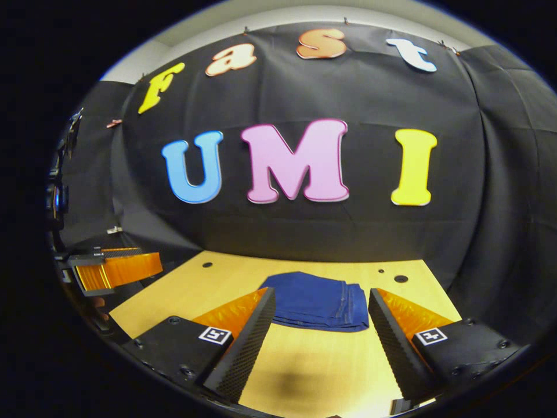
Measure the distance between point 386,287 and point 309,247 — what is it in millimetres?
355

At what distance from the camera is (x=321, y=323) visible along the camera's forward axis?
410mm

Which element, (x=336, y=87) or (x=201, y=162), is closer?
(x=336, y=87)

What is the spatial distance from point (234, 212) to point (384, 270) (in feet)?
2.237

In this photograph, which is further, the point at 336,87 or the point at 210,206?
the point at 210,206

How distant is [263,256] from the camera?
0.822m

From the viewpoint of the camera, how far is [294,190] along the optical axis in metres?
0.648

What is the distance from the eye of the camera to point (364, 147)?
542 mm

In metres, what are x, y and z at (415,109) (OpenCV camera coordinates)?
(0.456, -0.416, 0.434)

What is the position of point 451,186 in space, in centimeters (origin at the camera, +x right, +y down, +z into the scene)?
(64.2, -10.8, 46.8)

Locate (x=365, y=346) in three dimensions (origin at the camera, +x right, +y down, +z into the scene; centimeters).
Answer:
(19.2, 39.5, 30.3)

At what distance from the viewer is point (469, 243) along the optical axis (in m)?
0.484

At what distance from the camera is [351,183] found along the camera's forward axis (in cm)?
59.5

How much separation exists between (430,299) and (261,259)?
2.430 ft

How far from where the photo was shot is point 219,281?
69.7 cm

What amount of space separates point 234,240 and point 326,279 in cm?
44.8

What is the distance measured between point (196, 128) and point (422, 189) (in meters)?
0.941

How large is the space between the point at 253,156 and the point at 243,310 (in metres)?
0.619

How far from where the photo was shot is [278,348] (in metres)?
0.356

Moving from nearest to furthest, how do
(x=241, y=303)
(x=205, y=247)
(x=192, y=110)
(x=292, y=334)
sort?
(x=241, y=303), (x=292, y=334), (x=192, y=110), (x=205, y=247)

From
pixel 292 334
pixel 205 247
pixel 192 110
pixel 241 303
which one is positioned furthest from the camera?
pixel 205 247

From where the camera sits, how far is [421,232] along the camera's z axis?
567mm

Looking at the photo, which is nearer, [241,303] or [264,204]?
[241,303]
